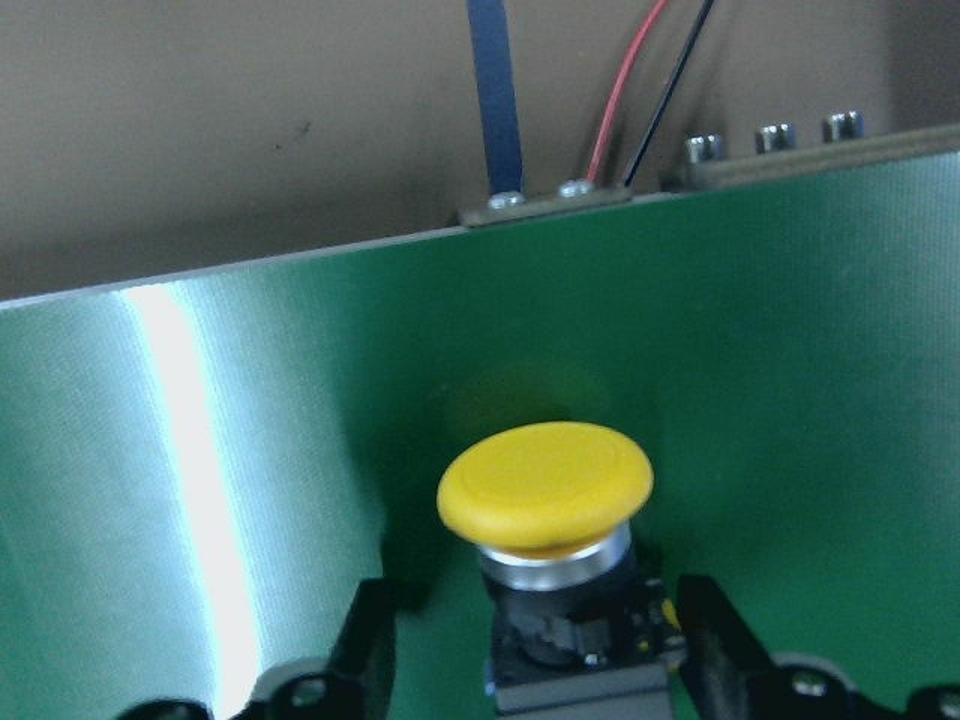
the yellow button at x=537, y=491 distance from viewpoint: 123 millimetres
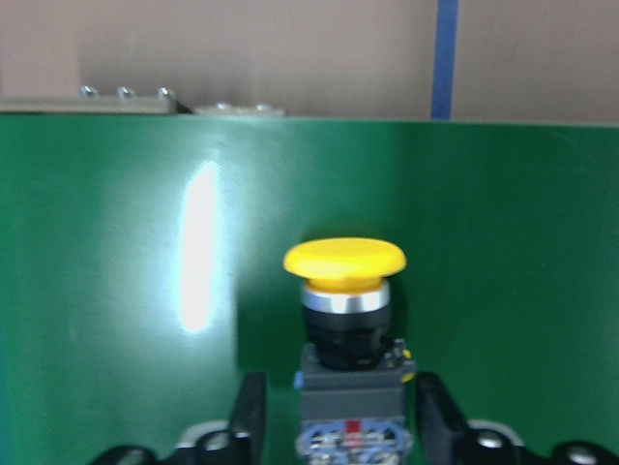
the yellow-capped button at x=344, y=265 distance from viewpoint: 147 millimetres
